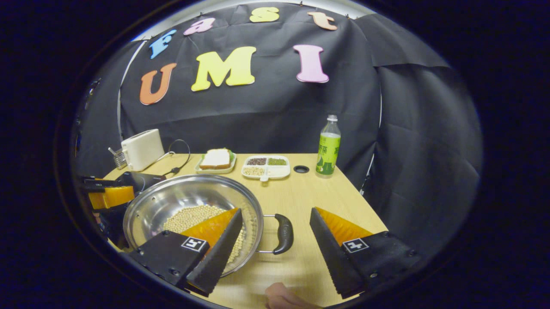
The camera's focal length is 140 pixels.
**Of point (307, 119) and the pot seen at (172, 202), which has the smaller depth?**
the pot seen at (172, 202)

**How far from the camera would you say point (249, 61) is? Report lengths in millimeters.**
about 545mm

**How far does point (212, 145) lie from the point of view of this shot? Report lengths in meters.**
about 0.683m

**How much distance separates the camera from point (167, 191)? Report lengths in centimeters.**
about 24.1cm

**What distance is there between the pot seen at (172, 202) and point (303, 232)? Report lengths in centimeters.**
about 29.9cm

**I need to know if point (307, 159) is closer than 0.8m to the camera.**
yep

